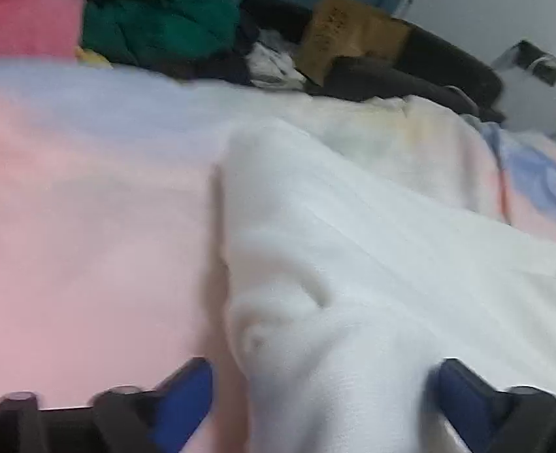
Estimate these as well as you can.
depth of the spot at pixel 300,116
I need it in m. 0.57 metres.
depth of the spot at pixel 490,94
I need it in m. 1.42 metres.
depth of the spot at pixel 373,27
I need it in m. 1.43 metres.
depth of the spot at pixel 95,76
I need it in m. 0.42 metres.
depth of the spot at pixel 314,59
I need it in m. 1.37 metres.
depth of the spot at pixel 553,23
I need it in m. 1.27 metres.
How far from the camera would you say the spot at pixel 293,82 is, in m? 1.28 metres.
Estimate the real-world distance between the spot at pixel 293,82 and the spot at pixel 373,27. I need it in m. 0.38 metres.
